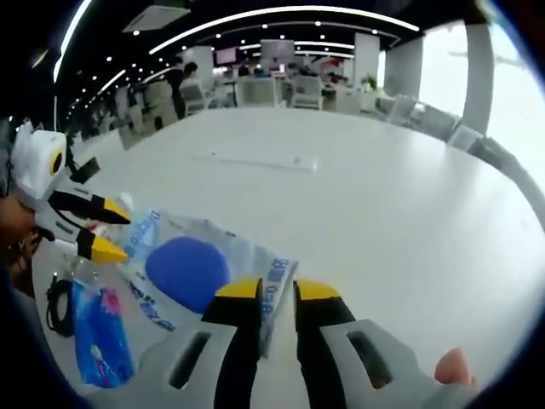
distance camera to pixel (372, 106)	242.8 centimeters.
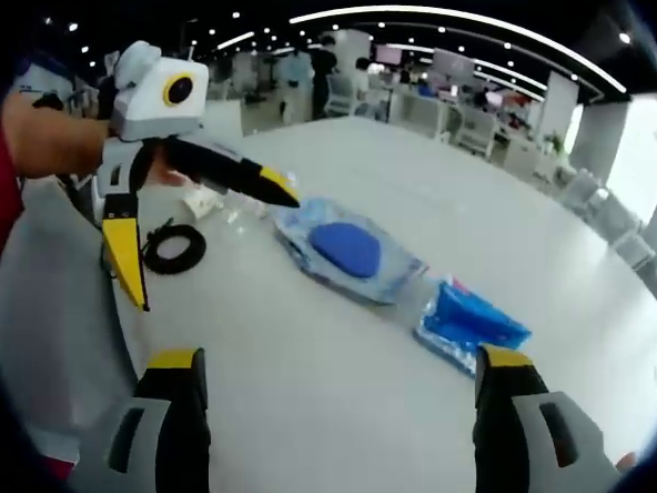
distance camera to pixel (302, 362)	21.0 centimeters.
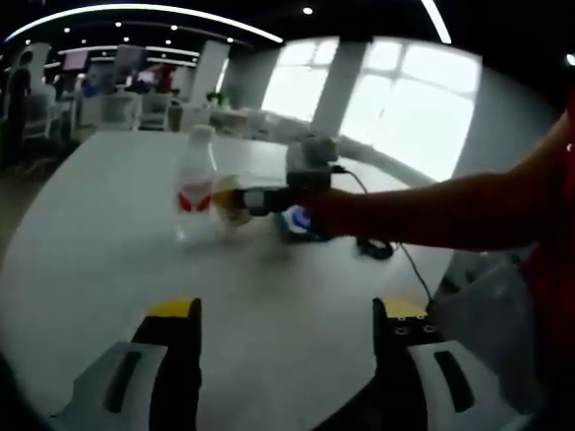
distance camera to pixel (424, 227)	22.2 centimeters.
